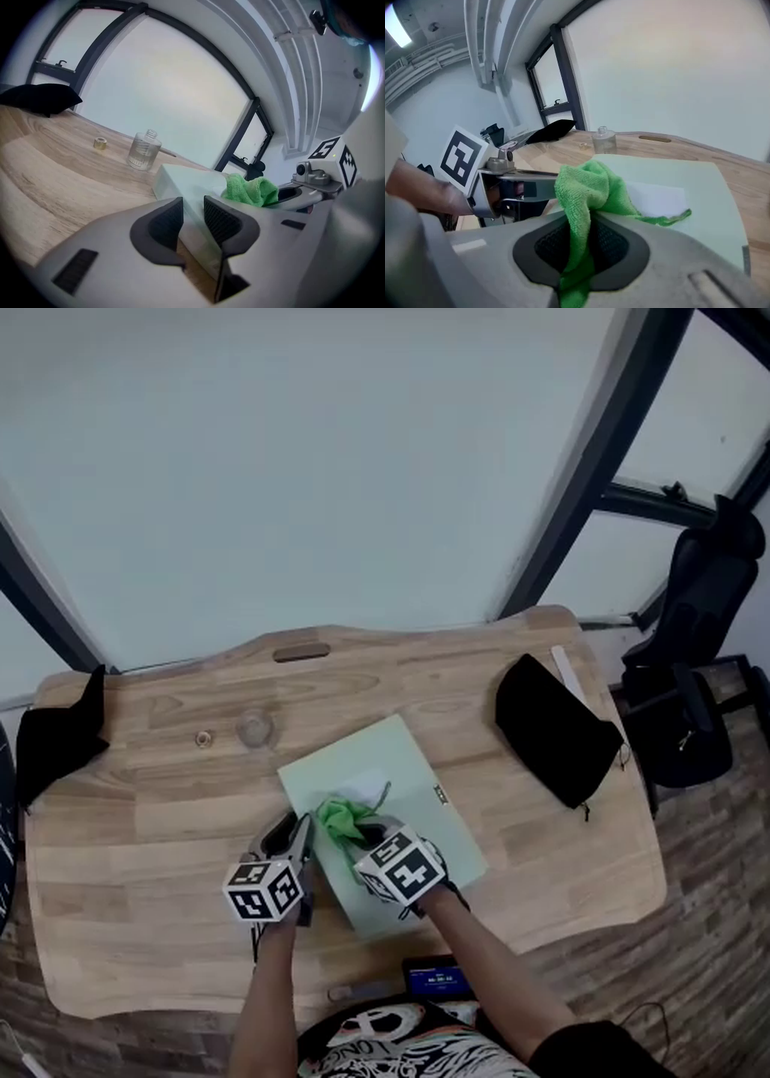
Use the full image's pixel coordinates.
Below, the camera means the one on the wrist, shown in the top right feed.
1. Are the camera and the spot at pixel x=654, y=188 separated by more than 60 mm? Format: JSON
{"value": true}
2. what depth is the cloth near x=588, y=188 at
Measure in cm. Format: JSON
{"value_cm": 8.9}
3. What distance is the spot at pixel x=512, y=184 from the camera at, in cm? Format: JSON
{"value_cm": 12.3}
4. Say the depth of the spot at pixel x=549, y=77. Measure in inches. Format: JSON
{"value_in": 48.3}
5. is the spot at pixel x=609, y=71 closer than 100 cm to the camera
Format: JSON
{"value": true}
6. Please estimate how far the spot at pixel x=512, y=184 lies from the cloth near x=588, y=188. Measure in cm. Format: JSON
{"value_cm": 9.8}
